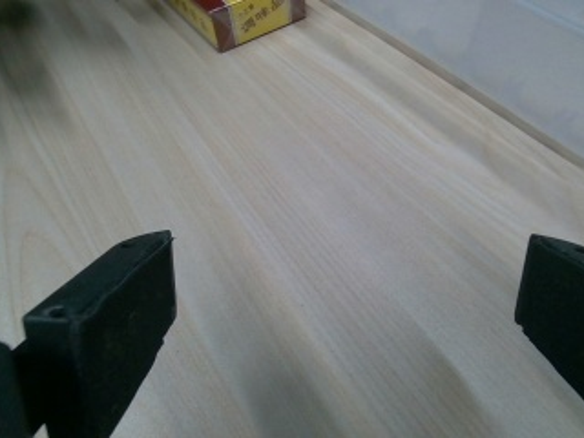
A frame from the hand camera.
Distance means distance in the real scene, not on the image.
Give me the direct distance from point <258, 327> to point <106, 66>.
Best guess: 17.4 cm.
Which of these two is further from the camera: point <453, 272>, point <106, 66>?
It's point <106, 66>.
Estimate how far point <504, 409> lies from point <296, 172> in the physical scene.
Straight line: 11.1 cm.
